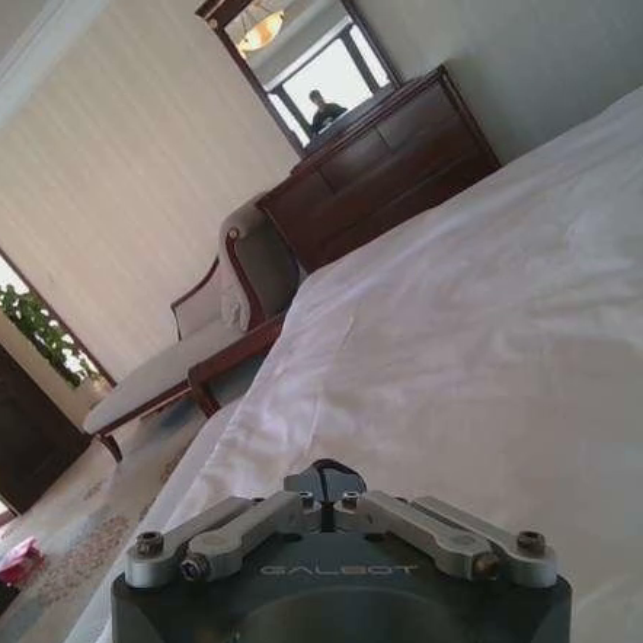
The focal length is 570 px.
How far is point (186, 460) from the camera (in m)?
1.641
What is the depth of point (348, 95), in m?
3.136
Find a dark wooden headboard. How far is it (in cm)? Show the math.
Position in the image: (416, 152)
Opposite edges: (277, 228), (471, 116)
Size in pixels = √((471 - 277)² + (228 - 116)²) = 224 px
Actual size ≈ 111.7 cm
Depth = focal length · actual size / size in pixels = 570 · 111.7 / 224 = 284.2 cm
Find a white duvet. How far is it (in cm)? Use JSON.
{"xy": [536, 357], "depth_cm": 58.4}
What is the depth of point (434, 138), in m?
2.717
